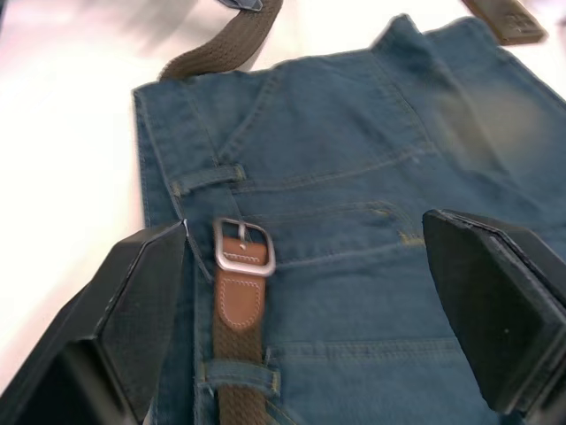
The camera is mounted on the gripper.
Q: Let me know whether the silver buckle exceeds 3.4 inches in width. (yes/no)
A: no
Q: How far does the silver buckle seen at x=263, y=270 sit from the strap seen at x=240, y=39 (inches)? Roughly is fine. Don't use digits.
A: eight inches
